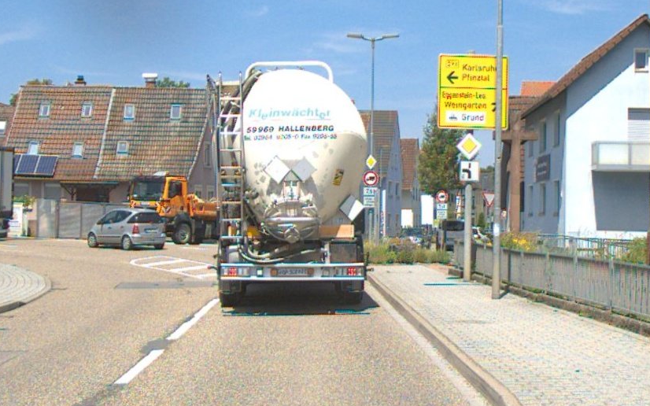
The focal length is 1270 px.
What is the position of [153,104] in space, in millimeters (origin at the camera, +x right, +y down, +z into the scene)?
(-9880, -5431, 73645)

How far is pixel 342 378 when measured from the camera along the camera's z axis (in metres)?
12.3

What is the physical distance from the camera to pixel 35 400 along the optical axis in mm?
10884

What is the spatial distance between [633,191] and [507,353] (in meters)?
36.0

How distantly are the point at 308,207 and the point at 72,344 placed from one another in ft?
16.6

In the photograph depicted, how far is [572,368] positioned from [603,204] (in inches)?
1453

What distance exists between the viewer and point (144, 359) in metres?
14.0

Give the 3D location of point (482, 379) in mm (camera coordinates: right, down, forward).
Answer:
(1419, 1518, 11389)

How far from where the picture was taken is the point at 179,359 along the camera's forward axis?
45.9 ft

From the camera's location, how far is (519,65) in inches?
1071

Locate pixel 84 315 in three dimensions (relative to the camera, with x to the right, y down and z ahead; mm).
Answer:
(-3971, 1764, 21068)

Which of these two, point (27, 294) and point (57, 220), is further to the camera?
point (57, 220)

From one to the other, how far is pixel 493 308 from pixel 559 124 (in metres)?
32.5

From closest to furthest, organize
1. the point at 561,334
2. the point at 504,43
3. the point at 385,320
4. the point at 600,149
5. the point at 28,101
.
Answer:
the point at 561,334 → the point at 385,320 → the point at 504,43 → the point at 600,149 → the point at 28,101

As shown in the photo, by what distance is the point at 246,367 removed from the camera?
13232 millimetres

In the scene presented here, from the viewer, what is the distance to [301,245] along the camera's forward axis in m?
22.5

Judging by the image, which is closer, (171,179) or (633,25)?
(633,25)

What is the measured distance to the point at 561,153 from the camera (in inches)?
1928

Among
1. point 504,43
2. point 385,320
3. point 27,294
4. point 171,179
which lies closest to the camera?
point 385,320

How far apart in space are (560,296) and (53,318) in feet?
26.9

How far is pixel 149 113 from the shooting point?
73244mm

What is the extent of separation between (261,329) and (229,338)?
4.27 ft

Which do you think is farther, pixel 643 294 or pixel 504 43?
pixel 504 43
